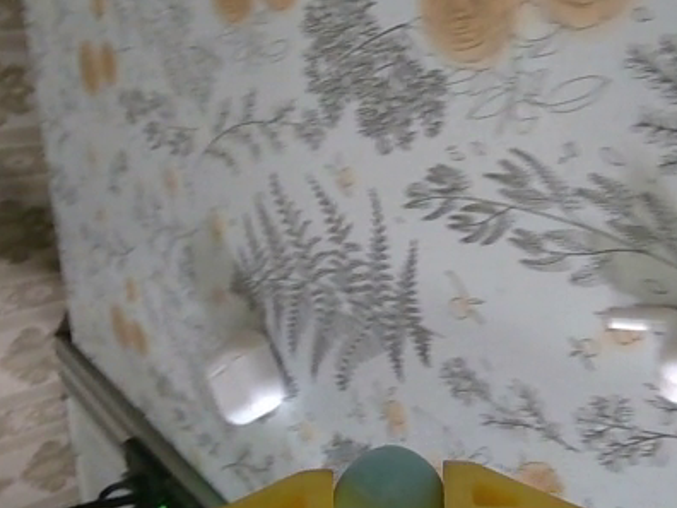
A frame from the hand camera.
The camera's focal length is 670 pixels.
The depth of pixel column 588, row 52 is 17.6 cm.
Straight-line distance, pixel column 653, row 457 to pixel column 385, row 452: 13.2 cm.
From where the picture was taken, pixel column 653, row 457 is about 18.6 cm away.
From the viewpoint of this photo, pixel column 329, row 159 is 28.0 cm away.
